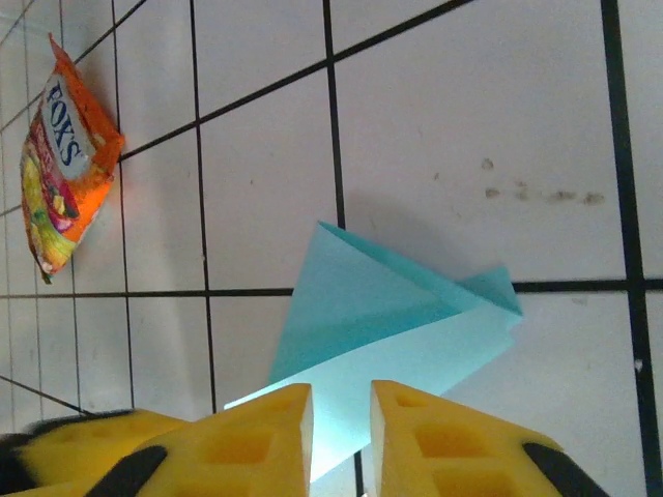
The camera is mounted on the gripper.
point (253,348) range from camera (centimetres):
21
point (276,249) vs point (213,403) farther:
point (213,403)
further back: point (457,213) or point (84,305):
point (84,305)
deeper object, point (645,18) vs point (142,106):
point (142,106)
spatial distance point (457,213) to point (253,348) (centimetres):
13
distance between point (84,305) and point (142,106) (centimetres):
18
